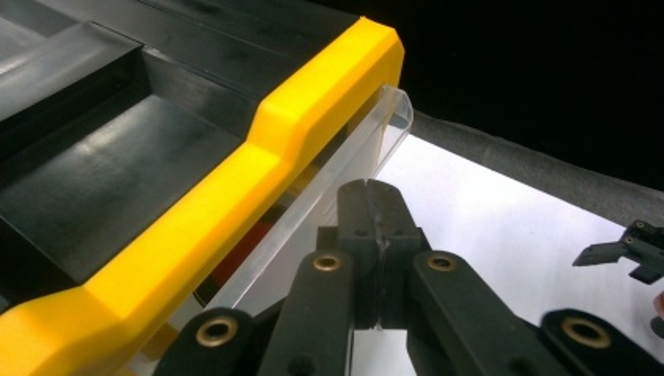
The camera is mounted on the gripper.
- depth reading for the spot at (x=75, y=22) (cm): 12.3
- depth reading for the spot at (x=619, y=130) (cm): 126.3
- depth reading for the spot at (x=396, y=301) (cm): 8.1
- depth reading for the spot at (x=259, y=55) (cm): 10.8
